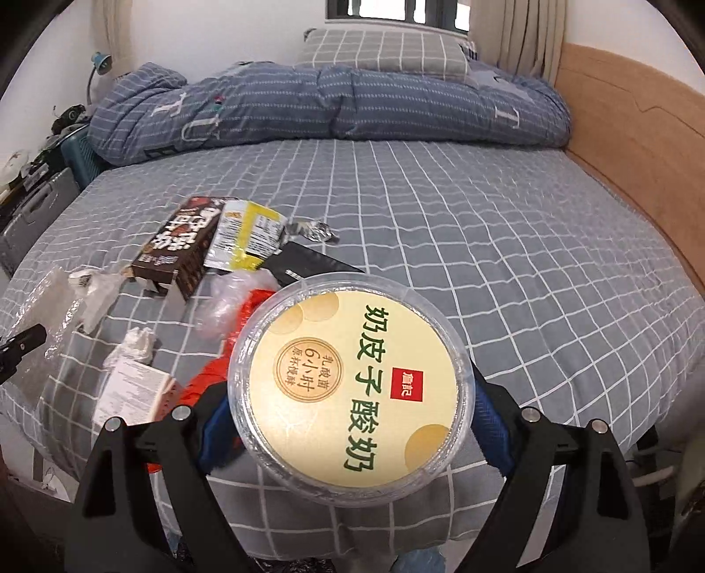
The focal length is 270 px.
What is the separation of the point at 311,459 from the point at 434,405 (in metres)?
0.043

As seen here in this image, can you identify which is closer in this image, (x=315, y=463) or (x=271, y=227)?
(x=315, y=463)

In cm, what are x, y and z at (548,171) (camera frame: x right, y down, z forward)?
(61.7, -37.9, 66.6)

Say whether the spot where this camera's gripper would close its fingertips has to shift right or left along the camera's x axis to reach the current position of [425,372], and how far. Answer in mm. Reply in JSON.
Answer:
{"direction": "right", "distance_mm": 22}

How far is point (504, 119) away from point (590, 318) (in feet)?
2.474

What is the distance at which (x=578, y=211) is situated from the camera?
1.548 feet

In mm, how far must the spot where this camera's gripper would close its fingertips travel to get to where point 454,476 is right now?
133

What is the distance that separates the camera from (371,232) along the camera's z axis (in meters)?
0.357

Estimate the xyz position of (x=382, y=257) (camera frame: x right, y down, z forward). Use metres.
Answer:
(0.028, -0.036, 0.324)

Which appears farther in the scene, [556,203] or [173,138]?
[173,138]

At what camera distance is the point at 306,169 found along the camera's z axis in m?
0.539

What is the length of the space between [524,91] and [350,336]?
1.173 m

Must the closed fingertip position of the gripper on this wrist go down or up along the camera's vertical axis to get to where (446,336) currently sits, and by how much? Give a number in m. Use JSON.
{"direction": "up", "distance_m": 0.018}

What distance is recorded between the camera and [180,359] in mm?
215

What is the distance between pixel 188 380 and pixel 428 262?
291 mm

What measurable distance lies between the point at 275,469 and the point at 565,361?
28.8cm

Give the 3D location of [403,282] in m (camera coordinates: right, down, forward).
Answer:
(0.049, -0.006, 0.296)

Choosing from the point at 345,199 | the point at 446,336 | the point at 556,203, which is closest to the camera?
the point at 446,336

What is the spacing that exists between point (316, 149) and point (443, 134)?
39.3cm

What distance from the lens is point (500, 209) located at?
428 mm

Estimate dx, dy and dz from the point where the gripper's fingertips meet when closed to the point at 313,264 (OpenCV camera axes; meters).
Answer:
(-0.052, -0.063, 0.170)

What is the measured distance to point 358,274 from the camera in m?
0.112

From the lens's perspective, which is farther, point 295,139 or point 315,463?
point 295,139

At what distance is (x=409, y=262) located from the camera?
321 millimetres

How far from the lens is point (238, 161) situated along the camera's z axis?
591 millimetres

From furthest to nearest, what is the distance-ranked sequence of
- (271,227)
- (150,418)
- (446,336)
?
(271,227)
(150,418)
(446,336)

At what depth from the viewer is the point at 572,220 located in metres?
0.433
